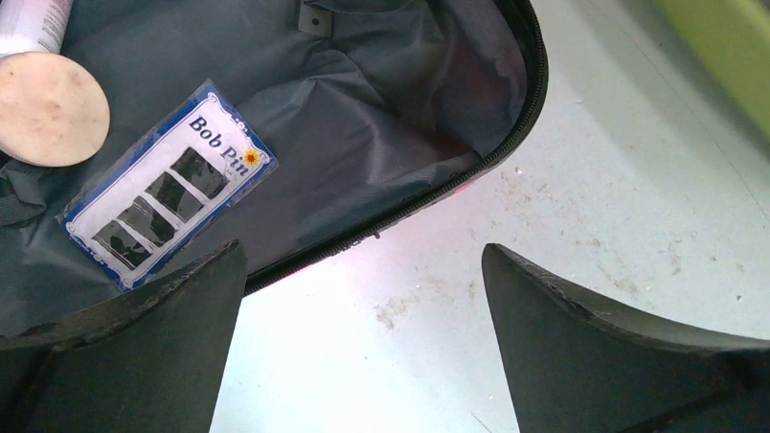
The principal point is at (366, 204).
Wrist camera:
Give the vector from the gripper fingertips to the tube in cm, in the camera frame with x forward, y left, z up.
(18.9, 27.8, 18.2)
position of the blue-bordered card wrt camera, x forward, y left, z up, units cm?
(32.8, 15.9, 0.5)
